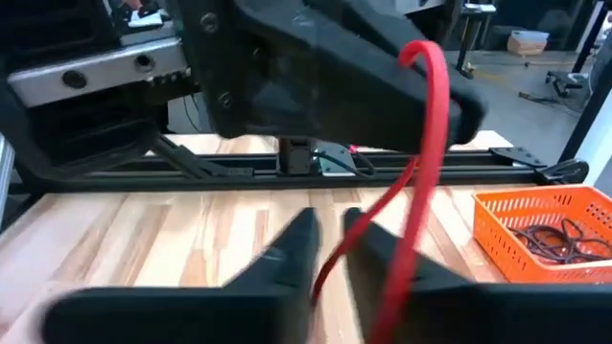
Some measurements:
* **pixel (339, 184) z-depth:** 17.9 inches.
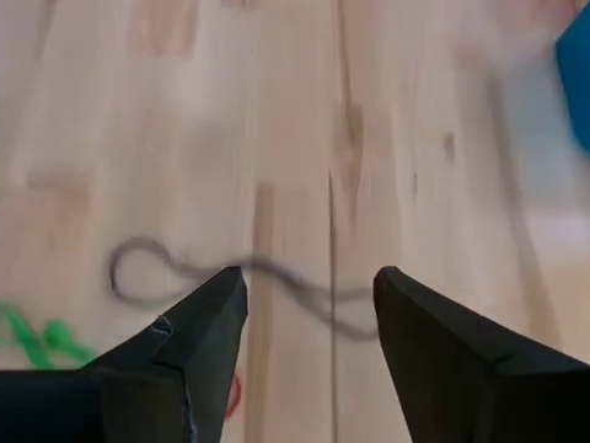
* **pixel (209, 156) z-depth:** 8.9 inches.
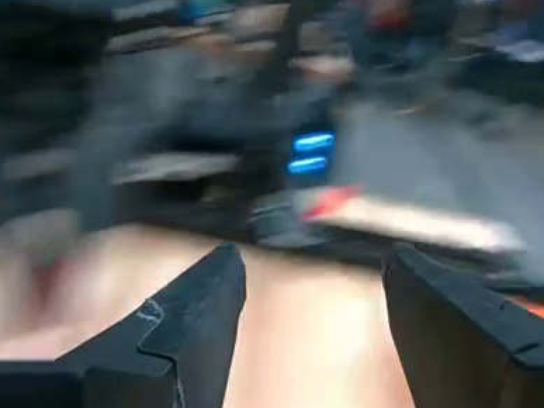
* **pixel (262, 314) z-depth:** 17.7 inches.
